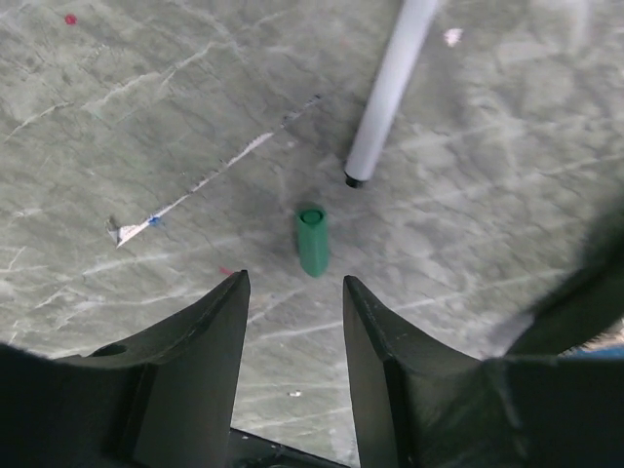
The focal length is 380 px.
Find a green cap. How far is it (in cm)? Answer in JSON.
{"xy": [313, 241], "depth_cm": 16.2}
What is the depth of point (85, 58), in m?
0.109
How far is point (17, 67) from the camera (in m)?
0.109
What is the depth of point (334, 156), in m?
0.142
